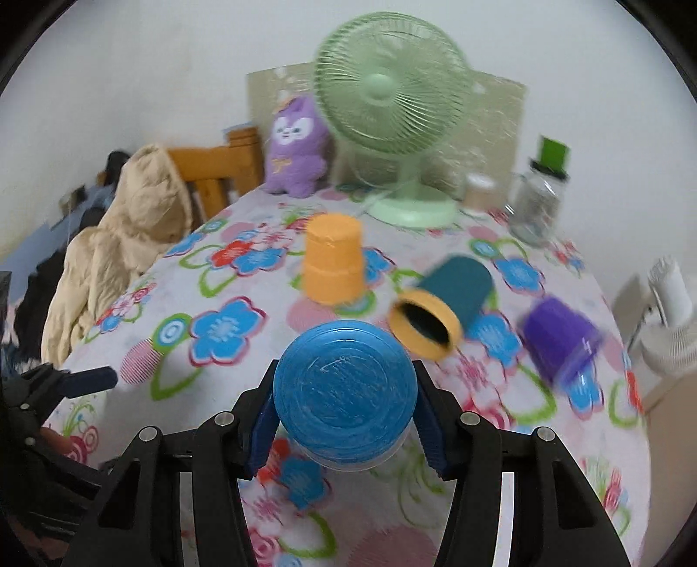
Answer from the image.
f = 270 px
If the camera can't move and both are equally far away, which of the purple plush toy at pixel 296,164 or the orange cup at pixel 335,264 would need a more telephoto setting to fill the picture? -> the orange cup
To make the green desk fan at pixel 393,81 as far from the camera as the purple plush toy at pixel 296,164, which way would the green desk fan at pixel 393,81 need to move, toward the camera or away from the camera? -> away from the camera
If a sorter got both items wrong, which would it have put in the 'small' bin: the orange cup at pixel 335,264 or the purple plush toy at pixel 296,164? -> the purple plush toy
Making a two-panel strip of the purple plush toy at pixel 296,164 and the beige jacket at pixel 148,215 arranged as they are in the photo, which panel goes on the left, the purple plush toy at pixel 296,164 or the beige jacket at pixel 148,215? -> the beige jacket
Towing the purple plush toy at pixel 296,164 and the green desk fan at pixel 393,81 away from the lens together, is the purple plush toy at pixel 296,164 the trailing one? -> no
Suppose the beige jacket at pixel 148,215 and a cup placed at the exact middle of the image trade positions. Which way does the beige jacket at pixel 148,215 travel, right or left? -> right
